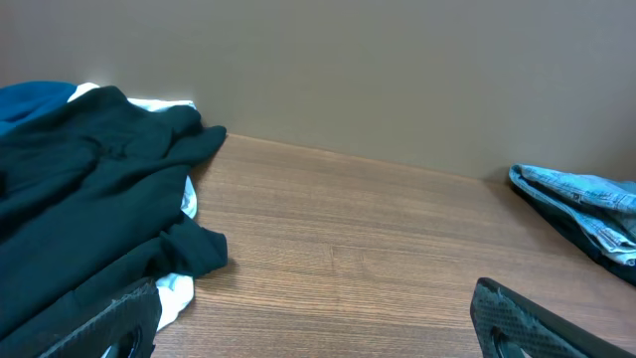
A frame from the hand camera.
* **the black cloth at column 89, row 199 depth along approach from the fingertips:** 7.6 inches
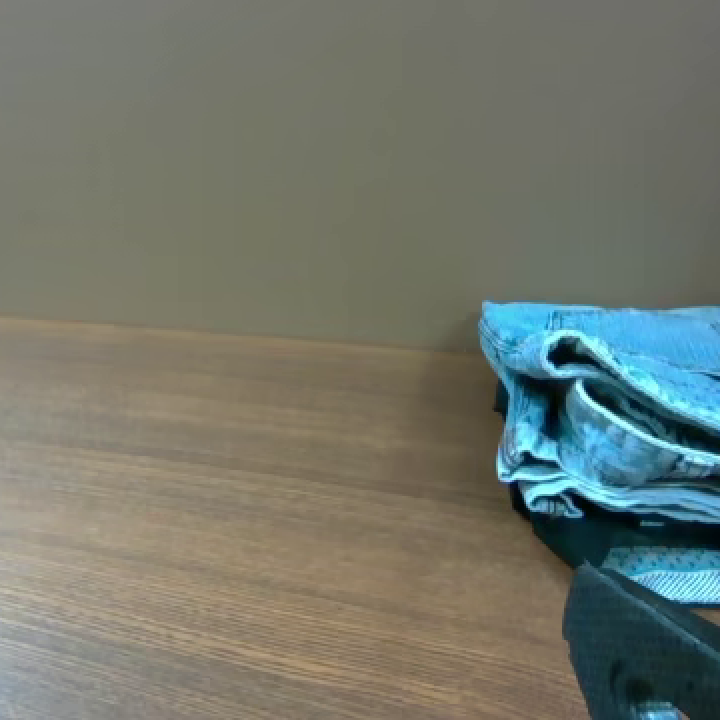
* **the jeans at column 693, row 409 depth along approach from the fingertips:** 8.3 inches
